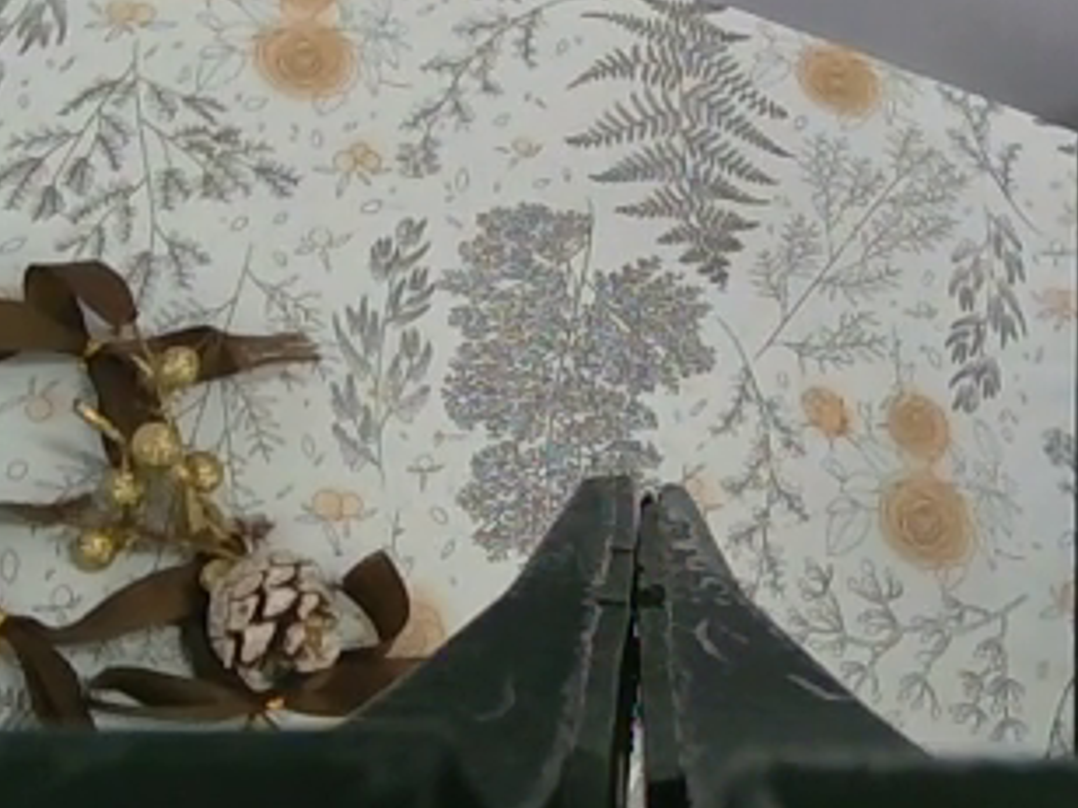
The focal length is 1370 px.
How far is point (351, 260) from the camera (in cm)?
50.6
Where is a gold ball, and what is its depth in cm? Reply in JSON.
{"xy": [159, 445], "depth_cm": 40.9}
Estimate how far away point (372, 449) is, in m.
0.47
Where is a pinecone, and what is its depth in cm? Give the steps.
Position in the image: (281, 620)
Edge pixels: (212, 646), (335, 588)
Span in pixels = sqrt((335 - 212)**2 + (646 - 588)**2) = 136 px
Physical span ~ 3.9 cm
Depth = focal length * physical span / span in pixels = 1370 * 3.9 / 136 = 39.3 cm
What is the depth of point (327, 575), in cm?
44.3
